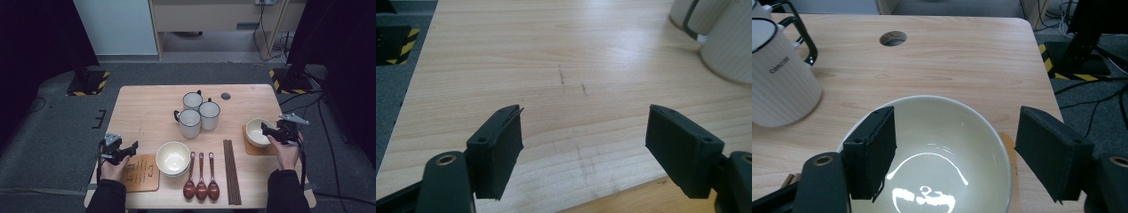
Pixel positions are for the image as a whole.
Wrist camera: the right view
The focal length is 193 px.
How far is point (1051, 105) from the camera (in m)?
0.24
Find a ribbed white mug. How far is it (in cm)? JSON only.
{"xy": [778, 84], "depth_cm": 19.9}
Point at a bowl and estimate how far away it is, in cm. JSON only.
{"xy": [938, 150], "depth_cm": 19.1}
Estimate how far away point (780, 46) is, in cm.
19.2
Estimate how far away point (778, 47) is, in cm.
19.0
